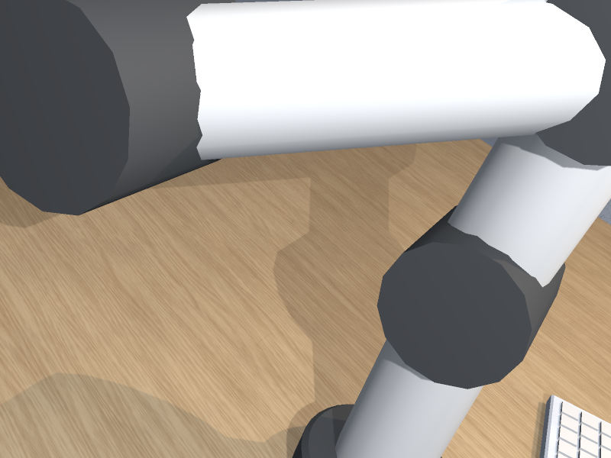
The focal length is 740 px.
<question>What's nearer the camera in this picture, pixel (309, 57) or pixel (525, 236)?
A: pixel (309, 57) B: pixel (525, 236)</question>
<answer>A</answer>
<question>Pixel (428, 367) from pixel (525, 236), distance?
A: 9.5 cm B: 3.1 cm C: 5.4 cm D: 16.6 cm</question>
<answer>A</answer>
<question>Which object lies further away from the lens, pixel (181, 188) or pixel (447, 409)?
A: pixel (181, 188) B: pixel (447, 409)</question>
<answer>A</answer>
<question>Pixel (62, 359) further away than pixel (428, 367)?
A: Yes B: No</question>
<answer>A</answer>
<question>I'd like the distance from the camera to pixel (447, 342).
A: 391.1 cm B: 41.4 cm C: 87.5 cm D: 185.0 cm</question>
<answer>B</answer>
